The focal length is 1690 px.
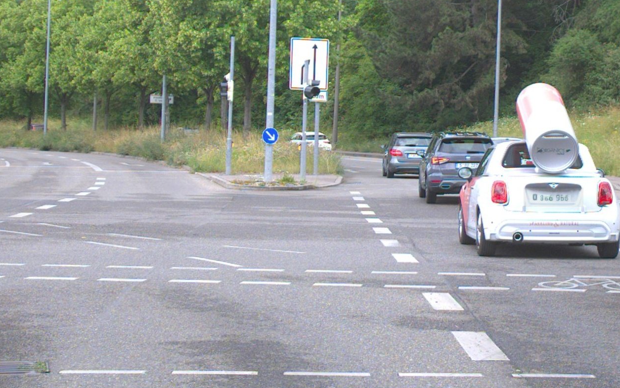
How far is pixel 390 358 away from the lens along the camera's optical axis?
37.1 ft

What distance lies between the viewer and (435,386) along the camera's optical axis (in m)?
9.85

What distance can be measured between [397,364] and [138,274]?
6.85 metres

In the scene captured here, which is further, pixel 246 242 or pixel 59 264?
pixel 246 242

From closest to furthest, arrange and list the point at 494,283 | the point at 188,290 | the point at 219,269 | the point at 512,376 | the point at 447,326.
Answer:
the point at 512,376, the point at 447,326, the point at 188,290, the point at 494,283, the point at 219,269

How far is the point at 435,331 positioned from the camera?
1274cm

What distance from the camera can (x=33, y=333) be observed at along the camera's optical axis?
1227 cm

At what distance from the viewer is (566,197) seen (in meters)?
19.7

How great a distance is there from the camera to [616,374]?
34.4 ft

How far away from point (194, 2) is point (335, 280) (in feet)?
148

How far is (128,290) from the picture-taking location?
15454mm

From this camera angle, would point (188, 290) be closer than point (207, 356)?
No

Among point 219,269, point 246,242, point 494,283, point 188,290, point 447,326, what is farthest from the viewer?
point 246,242

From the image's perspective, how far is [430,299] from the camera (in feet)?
49.3

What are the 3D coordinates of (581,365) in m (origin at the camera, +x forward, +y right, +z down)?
(10.78, 1.72, 1.09)

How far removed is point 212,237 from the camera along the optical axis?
23.7 m

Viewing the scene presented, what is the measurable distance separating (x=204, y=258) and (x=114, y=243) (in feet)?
9.07

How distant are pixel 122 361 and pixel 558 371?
109 inches

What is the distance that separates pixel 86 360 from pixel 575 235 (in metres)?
9.91

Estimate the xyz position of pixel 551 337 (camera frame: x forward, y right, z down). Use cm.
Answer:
(1225, 174, 103)

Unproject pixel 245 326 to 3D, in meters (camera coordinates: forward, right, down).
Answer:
(12.67, -0.48, 0.98)

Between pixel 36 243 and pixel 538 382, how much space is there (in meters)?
12.5

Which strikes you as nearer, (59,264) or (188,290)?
(188,290)
